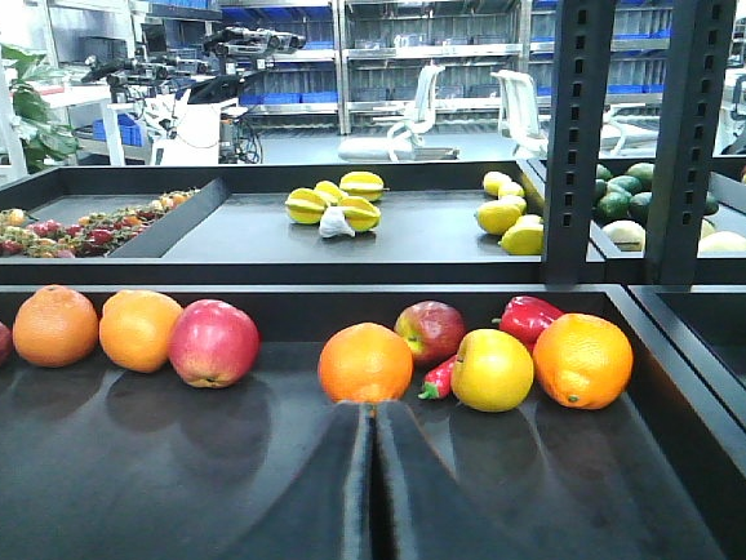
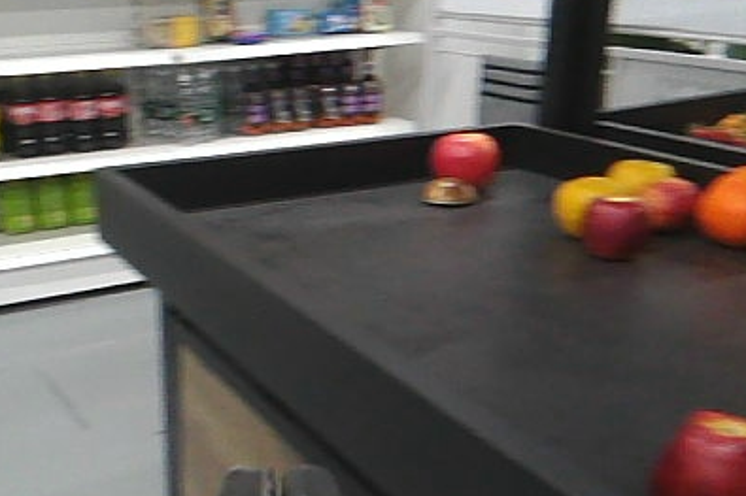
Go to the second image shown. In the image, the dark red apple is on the right.
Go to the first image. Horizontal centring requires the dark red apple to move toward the right.
